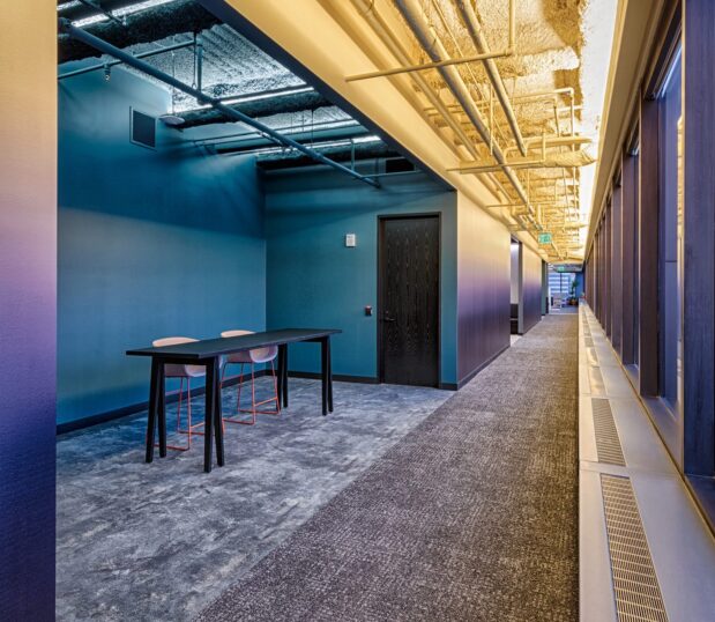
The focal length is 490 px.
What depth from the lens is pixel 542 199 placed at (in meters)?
8.97

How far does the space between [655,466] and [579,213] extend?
888 centimetres

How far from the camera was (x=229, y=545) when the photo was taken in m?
2.43

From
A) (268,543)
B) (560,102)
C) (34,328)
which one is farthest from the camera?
(560,102)

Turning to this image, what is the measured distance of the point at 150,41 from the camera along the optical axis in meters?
3.28

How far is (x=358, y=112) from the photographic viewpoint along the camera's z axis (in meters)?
3.62

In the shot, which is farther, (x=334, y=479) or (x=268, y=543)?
(x=334, y=479)

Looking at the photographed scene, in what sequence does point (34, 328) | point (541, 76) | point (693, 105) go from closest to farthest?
point (34, 328)
point (693, 105)
point (541, 76)

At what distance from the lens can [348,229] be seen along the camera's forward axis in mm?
6895

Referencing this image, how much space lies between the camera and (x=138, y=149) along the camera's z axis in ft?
16.9

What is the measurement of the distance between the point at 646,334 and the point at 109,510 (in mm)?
3392

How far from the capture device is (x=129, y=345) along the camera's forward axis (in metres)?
5.04

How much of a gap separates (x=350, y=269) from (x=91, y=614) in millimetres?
5359

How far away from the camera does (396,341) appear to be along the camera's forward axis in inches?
266

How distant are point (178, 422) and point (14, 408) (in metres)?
3.61

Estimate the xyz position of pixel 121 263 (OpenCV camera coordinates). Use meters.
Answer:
(-2.38, -0.48, 4.94)

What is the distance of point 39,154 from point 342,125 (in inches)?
195

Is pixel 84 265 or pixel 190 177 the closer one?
pixel 84 265

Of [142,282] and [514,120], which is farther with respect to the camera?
[142,282]

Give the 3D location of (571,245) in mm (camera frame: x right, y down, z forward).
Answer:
(7387, -2256, 16891)

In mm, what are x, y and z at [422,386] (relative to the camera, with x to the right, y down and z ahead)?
(870, 1018, 6574)

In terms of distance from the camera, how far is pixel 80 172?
450 cm

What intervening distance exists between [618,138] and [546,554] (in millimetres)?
3784
